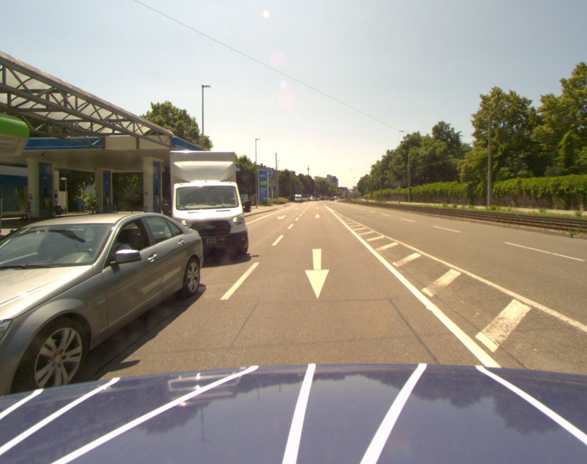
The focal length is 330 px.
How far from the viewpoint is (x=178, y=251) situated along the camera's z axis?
17.1 feet

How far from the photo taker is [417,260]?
323 inches

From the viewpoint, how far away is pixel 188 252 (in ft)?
18.1

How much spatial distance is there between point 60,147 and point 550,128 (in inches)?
1762

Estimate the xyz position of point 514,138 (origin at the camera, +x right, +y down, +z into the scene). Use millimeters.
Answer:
(26523, -11146, 36597)

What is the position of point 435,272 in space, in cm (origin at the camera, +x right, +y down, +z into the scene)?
(302, 85, 686)

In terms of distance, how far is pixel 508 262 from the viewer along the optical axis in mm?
7758

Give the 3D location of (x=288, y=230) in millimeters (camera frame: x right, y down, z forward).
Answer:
(-196, -146, 17176)

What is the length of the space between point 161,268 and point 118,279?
1.00m

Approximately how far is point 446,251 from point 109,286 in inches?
342

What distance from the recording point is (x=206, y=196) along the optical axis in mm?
11291

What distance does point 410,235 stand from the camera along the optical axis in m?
13.3

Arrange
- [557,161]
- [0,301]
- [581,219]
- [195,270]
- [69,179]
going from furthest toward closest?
[69,179] → [557,161] → [581,219] → [195,270] → [0,301]

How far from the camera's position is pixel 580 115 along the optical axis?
102ft

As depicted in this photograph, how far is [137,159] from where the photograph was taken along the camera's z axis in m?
26.0

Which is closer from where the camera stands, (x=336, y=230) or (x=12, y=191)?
(x=336, y=230)

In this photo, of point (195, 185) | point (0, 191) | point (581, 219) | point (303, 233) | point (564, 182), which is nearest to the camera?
point (195, 185)

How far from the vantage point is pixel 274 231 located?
17.0 metres

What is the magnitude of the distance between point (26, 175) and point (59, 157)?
1006 cm

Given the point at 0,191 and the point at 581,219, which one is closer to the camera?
the point at 581,219

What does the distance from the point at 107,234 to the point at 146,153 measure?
2081cm

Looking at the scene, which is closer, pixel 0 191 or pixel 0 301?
pixel 0 301

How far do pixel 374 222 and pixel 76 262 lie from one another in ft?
57.8
